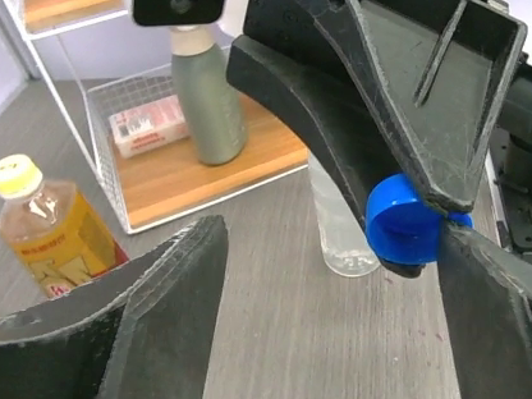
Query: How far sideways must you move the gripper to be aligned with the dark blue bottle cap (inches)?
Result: Estimate: 0.8 inches right.
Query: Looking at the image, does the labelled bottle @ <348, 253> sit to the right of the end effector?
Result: yep
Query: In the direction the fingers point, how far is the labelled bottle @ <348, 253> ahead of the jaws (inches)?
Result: Estimated 6.2 inches.
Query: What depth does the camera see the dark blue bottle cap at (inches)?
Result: About 5.7 inches from the camera.
